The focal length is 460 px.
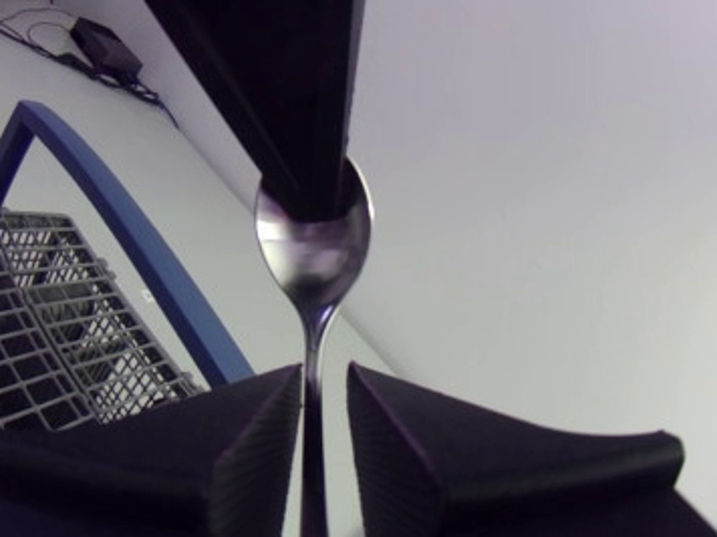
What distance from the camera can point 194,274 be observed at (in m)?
0.572

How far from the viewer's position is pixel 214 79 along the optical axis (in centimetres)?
7.9

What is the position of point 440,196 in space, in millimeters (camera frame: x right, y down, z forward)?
(134, -118, 735)

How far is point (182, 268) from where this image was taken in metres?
0.170

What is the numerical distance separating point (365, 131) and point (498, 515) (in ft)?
2.578

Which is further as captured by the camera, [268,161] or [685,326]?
[685,326]

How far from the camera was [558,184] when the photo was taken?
2.167 ft

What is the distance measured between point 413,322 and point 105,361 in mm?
588

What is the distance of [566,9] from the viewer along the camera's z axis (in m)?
0.627

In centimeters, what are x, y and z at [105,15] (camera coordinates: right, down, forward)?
(-75.3, -76.7, 107.4)

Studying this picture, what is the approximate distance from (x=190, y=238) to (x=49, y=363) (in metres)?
0.458

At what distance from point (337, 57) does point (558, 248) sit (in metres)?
0.668

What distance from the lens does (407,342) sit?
765 mm

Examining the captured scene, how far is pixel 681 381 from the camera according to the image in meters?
0.588

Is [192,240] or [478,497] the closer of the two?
[478,497]

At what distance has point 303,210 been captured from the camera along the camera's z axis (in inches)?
4.04

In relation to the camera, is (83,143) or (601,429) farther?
(601,429)
